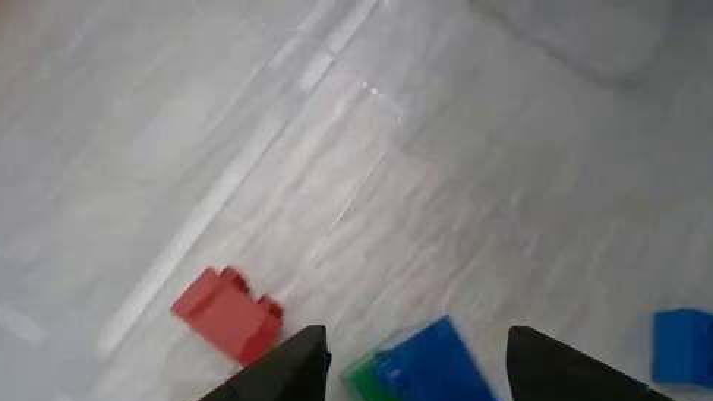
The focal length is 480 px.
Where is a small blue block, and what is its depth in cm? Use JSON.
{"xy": [704, 341], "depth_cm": 19.7}
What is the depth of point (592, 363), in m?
0.083
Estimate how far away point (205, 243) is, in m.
0.194
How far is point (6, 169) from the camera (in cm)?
18.7
